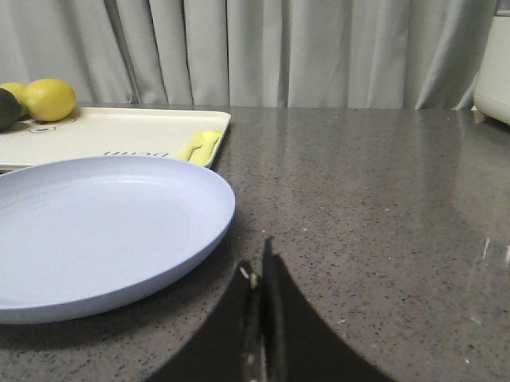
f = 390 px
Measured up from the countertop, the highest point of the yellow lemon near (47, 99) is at 65 mm.
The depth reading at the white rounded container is 592 mm.
